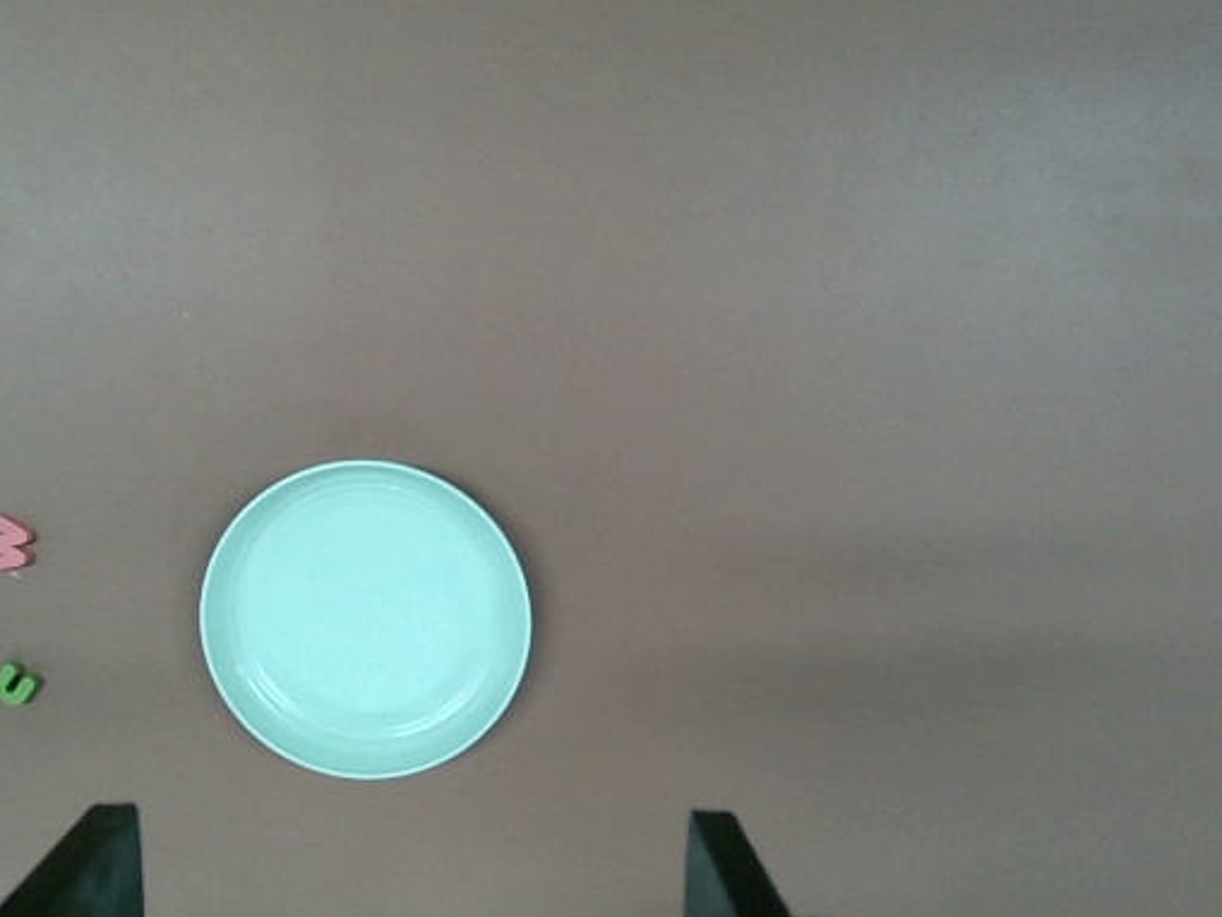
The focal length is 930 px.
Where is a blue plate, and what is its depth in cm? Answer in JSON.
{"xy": [363, 591], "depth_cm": 57.4}
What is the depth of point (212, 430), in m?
0.56
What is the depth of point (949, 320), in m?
0.55
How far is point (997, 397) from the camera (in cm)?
55.3
